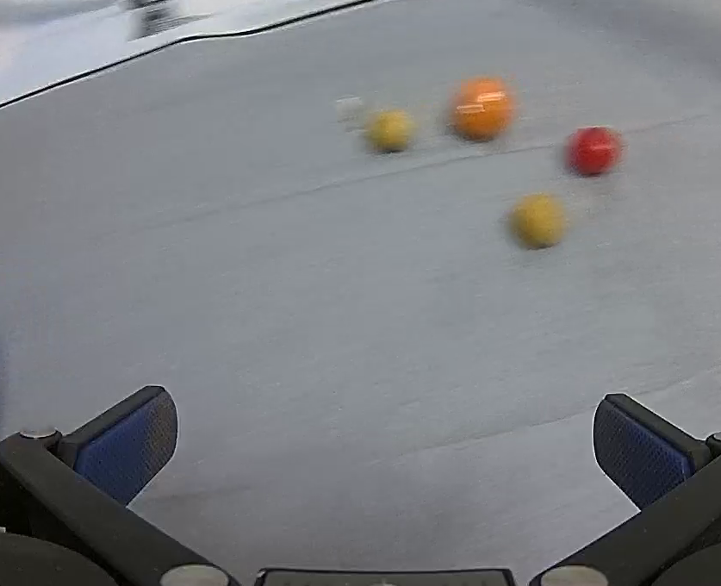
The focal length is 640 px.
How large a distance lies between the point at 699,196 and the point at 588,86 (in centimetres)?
12.2

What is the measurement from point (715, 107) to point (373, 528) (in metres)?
0.354

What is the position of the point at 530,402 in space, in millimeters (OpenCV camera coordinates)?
(77, 51, 286)

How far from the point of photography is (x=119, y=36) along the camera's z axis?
565 mm

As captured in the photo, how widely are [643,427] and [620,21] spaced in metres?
0.439

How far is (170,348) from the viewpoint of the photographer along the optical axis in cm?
33.5

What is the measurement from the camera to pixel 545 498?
0.256m

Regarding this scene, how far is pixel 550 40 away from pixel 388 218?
0.213 m

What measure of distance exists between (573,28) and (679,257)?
231 mm

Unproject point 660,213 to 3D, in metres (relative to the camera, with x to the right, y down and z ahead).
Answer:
(0.173, -0.044, 0.343)

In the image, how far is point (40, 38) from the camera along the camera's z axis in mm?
582

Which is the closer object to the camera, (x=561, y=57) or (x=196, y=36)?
(x=561, y=57)

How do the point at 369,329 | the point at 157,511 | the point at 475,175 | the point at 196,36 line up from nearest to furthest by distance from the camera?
the point at 157,511, the point at 369,329, the point at 475,175, the point at 196,36

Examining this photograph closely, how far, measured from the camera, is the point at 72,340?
34.7cm

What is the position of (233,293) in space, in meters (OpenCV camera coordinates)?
(-0.070, 0.001, 0.353)

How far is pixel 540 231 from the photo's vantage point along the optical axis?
33.7 centimetres

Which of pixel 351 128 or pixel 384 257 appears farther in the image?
pixel 351 128

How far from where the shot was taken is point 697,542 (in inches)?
2.56

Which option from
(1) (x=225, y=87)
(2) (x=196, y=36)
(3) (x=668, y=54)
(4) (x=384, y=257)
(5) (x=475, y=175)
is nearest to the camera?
(4) (x=384, y=257)

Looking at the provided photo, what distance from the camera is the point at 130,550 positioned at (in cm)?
6.5

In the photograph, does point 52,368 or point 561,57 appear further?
point 561,57

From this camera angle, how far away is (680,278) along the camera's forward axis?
31.4cm

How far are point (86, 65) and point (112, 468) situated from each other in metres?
0.545
